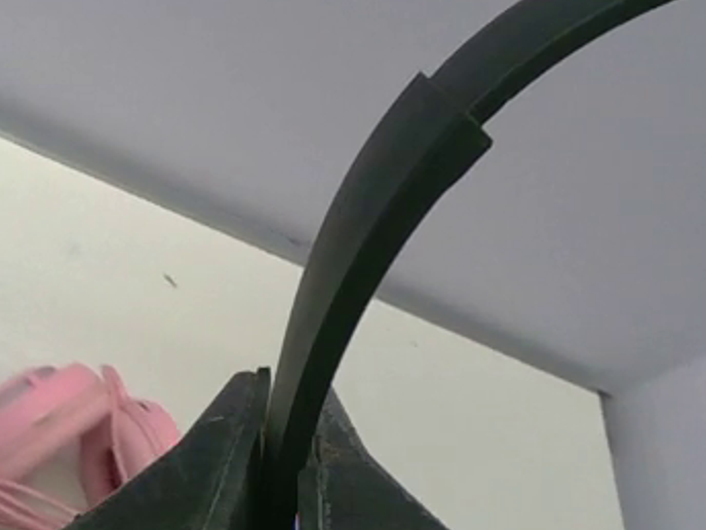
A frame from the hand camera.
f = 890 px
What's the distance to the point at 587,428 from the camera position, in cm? 101.9 centimeters
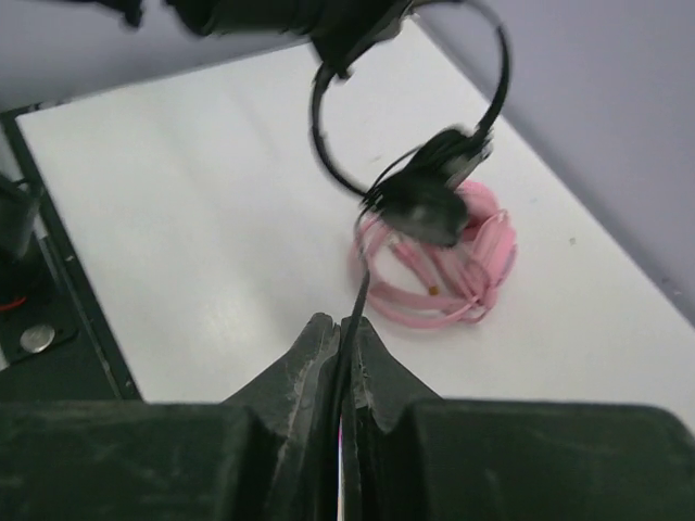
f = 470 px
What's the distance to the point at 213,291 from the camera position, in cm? 56.9 centimeters
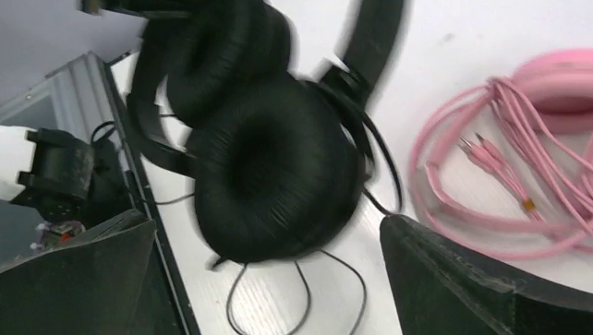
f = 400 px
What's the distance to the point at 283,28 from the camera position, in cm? 17.2 centimeters
